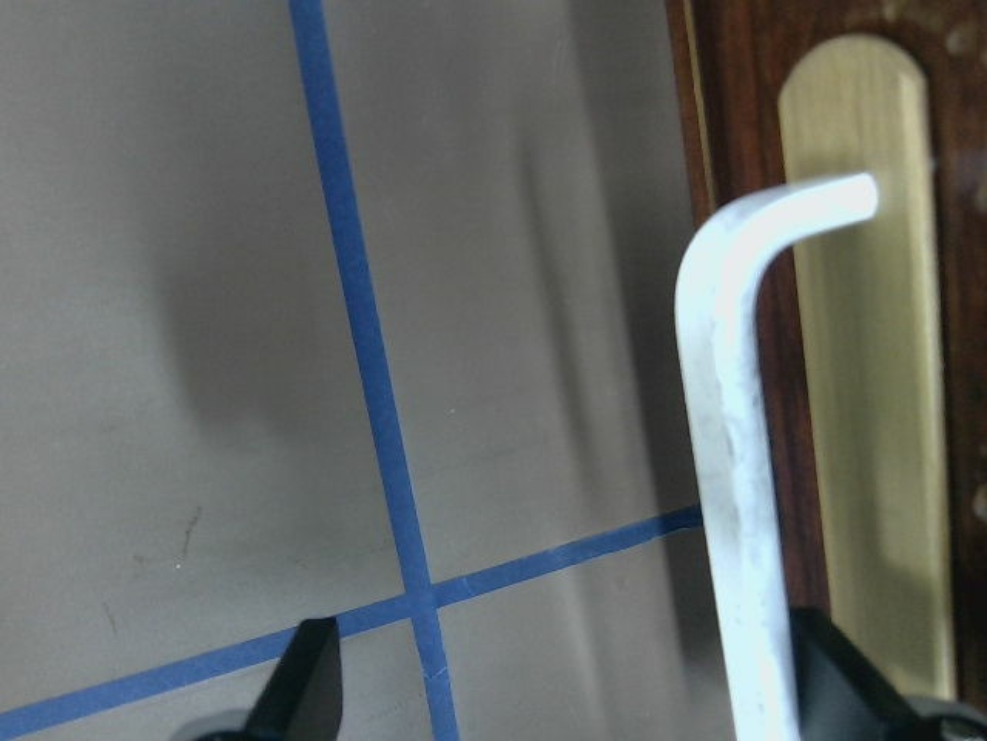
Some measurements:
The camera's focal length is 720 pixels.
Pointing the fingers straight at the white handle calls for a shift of 0.03 m to the right and 0.08 m up.
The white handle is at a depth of 0.13 m.
